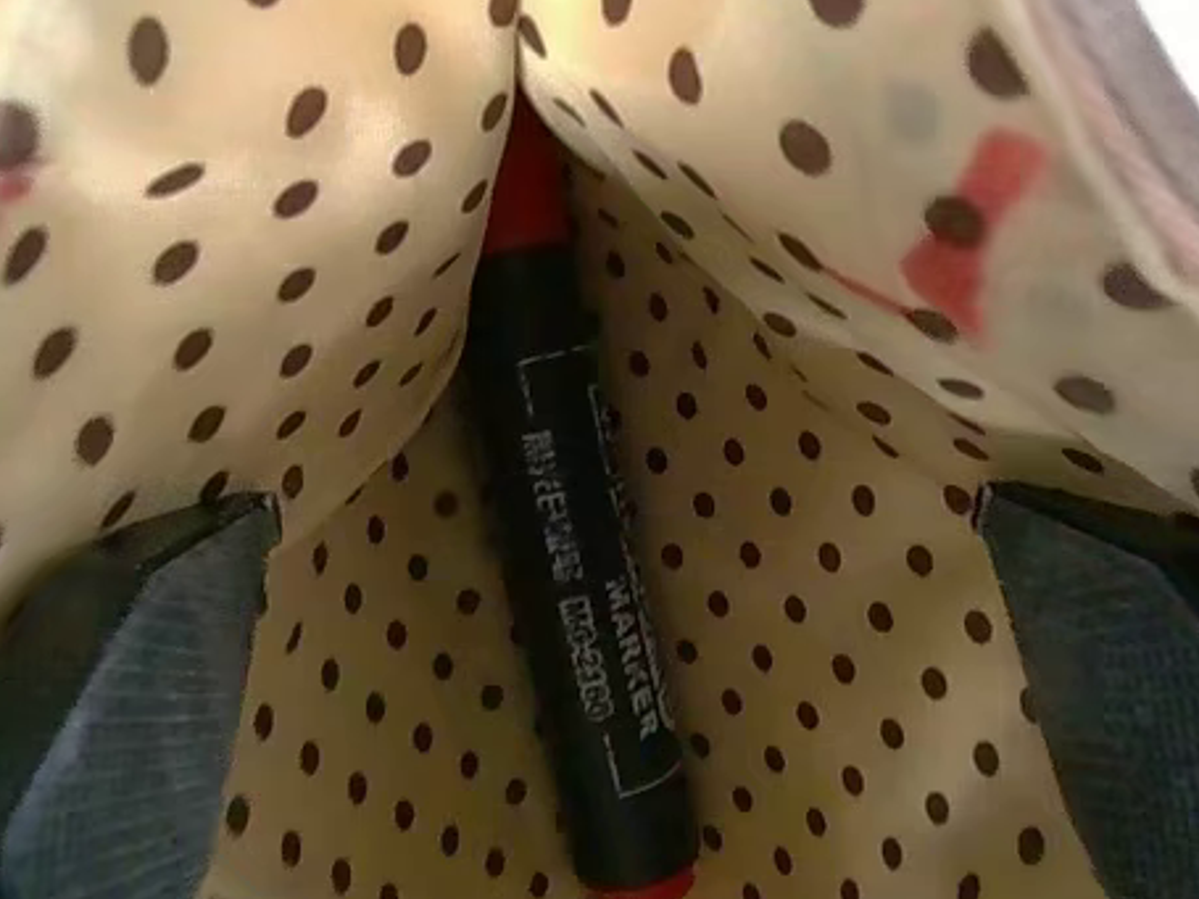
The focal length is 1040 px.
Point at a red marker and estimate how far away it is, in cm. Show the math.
Position in the image: (570, 644)
Endpoints: (498, 526), (620, 501)
Apparent size = √((620 − 498)² + (526 − 501)²) = 125 px
True size ≈ 1.7 cm
Distance from the camera = focal length × true size / apparent size = 1040 × 1.7 / 125 = 14.1 cm
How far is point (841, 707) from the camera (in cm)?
13.2
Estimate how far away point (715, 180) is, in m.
0.080
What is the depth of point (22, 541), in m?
0.072
